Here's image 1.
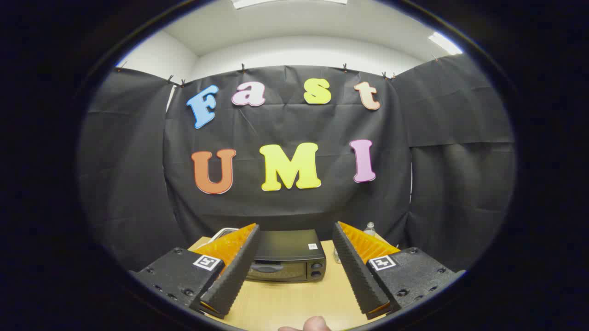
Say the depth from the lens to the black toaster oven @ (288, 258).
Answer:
16.1 in
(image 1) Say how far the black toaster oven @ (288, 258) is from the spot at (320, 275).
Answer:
5.2 in
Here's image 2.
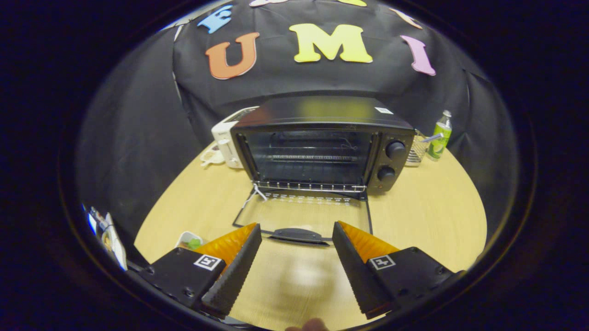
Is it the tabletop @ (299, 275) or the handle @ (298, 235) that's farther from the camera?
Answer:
The handle
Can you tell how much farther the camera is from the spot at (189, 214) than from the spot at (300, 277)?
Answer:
4.9 in
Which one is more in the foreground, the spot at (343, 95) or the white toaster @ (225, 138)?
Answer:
The white toaster @ (225, 138)
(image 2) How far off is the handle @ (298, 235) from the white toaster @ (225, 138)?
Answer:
13.0 in
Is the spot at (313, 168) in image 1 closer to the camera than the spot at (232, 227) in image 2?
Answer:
No
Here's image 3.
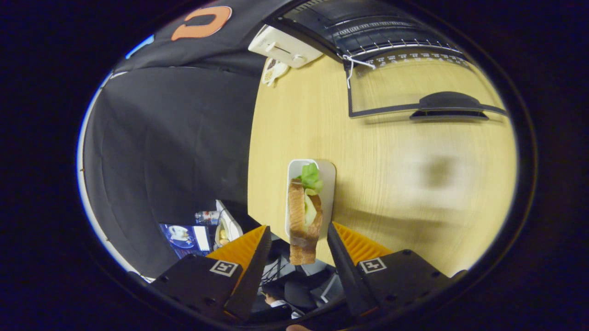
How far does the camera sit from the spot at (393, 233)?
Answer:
6.1 in
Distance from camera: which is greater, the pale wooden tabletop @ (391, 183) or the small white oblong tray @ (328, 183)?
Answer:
The small white oblong tray
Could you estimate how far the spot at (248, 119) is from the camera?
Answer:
33.6 in
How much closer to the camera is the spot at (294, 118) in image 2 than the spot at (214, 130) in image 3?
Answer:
20.4 in
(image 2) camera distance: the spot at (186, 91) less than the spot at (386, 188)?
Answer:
No
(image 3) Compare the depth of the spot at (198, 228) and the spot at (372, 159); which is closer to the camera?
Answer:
The spot at (372, 159)
